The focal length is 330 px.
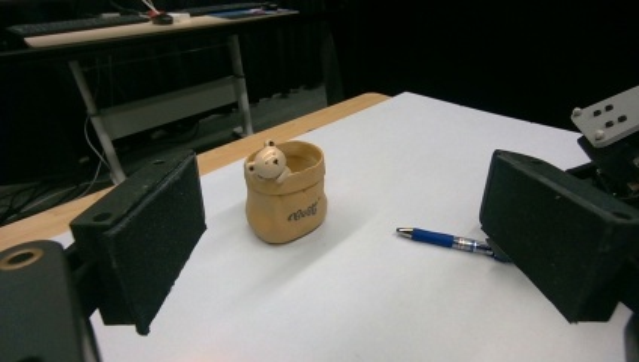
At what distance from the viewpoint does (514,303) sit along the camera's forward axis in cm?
26.1

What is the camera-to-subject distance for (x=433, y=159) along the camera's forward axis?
1.519 feet

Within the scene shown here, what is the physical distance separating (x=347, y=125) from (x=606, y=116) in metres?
0.388

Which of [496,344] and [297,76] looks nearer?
[496,344]

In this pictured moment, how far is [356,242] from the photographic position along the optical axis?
32.8 cm

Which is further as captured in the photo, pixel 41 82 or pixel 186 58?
pixel 186 58

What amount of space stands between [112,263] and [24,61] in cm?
108.7

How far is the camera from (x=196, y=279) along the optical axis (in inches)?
11.59

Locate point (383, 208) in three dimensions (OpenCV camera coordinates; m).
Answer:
(0.073, 0.031, 0.373)

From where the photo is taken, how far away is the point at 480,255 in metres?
0.307

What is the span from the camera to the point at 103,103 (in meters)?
1.704

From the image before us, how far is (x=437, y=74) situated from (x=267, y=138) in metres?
0.798

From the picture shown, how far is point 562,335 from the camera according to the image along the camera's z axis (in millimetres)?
237

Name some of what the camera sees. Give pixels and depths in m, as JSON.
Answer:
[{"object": "tan bear cup", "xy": [287, 196], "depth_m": 0.300}, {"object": "pen", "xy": [445, 240], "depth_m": 0.314}]

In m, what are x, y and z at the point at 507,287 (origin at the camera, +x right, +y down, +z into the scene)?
(0.159, 0.089, 0.275)

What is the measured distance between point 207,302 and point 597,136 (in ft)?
1.024

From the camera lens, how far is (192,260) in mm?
315
